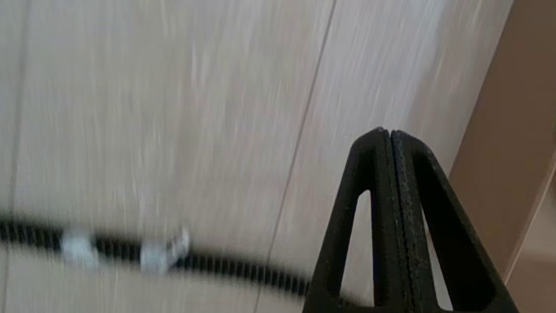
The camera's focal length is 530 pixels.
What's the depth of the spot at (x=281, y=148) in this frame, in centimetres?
43.8
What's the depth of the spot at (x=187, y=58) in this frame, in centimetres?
40.8
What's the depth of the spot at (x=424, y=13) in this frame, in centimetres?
40.8
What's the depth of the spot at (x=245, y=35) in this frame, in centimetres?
40.5
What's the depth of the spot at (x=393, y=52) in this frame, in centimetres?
41.7
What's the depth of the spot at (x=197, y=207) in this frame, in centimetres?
45.1
